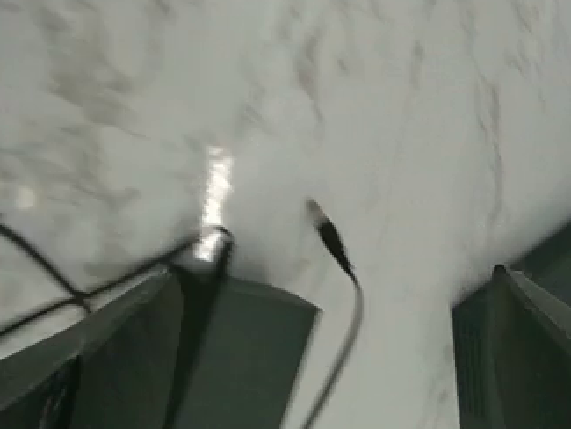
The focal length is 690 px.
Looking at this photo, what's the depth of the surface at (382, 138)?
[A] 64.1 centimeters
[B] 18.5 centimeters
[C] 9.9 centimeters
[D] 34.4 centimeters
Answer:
D
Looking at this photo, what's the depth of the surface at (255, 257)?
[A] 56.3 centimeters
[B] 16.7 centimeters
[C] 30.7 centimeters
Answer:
C
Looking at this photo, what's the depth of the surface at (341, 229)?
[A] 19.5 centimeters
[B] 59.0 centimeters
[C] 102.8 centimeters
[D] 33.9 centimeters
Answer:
D
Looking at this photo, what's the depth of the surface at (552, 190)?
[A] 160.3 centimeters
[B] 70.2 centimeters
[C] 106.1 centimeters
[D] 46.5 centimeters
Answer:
D
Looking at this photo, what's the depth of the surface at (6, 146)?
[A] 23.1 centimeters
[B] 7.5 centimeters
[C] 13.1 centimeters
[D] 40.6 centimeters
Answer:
A
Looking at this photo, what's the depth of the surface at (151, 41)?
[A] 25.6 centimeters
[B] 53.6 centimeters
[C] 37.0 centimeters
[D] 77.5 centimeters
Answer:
A
